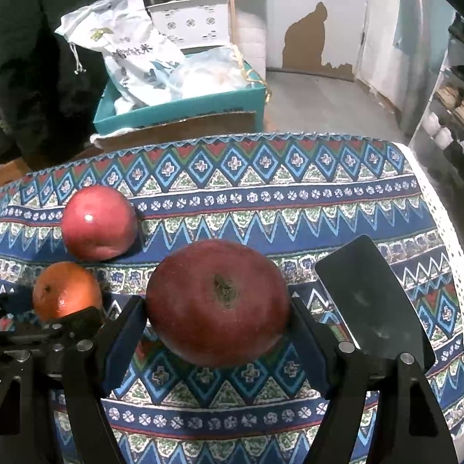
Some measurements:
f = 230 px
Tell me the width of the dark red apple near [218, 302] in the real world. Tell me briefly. The real-world width of the dark red apple near [218, 302] is close to 6.9 centimetres.
